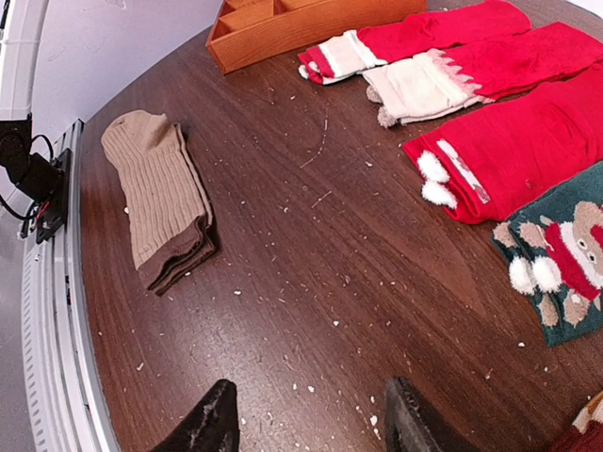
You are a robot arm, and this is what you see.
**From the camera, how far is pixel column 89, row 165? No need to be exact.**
about 40cm

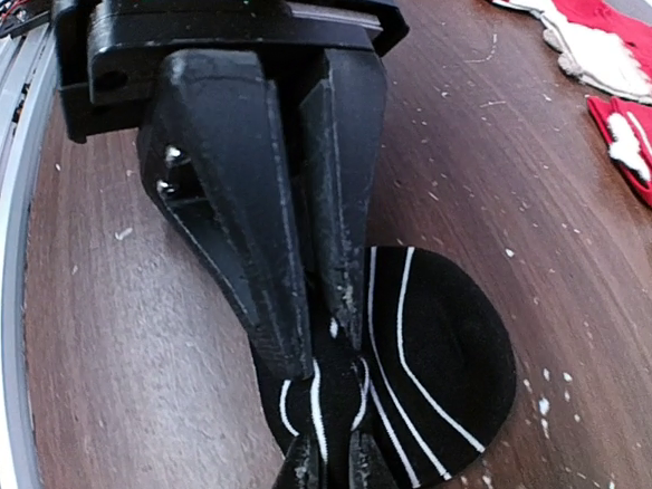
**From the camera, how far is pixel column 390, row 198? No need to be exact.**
about 15cm

